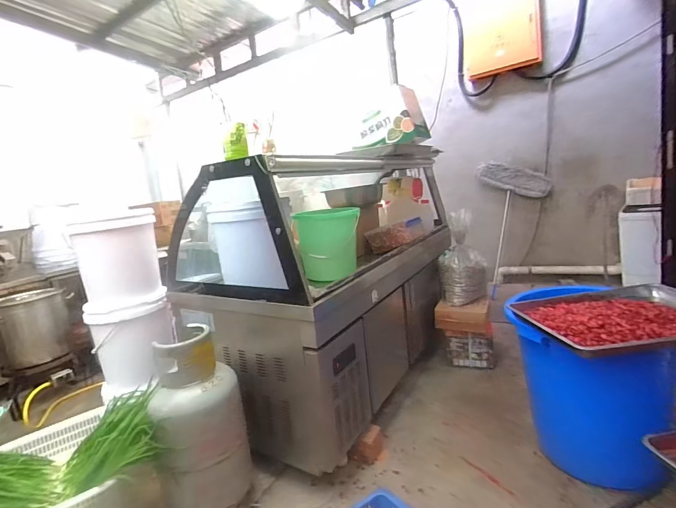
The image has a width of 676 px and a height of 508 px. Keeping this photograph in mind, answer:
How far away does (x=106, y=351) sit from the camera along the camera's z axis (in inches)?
61.80

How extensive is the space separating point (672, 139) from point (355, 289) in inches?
81.82

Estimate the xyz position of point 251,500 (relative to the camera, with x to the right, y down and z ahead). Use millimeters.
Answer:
(-336, 947, 1425)

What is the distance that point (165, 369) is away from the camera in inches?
48.63

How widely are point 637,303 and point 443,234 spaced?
155.1 cm

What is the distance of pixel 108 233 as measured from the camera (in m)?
1.54

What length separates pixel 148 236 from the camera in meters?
1.60

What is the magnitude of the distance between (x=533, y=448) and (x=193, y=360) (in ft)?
4.60

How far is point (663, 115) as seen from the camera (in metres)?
2.09

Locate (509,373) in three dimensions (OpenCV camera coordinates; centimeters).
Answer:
(96.9, 67.4, 212.4)

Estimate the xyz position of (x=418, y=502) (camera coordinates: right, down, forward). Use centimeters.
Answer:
(30.4, 94.1, 142.7)

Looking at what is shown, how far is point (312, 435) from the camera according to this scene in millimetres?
1389

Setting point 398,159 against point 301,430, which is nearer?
point 301,430

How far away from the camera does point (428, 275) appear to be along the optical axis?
239.4 centimetres

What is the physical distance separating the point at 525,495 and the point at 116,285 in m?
1.81

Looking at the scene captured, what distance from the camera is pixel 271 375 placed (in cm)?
141.5

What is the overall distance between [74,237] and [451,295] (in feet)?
6.65

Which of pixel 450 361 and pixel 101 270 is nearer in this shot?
pixel 101 270

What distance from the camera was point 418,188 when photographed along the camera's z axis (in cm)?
270.6

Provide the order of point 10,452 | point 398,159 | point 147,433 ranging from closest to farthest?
1. point 147,433
2. point 10,452
3. point 398,159

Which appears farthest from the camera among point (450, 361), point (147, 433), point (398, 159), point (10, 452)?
point (450, 361)

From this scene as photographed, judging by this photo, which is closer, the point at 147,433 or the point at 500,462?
the point at 147,433

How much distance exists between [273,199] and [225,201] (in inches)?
55.27
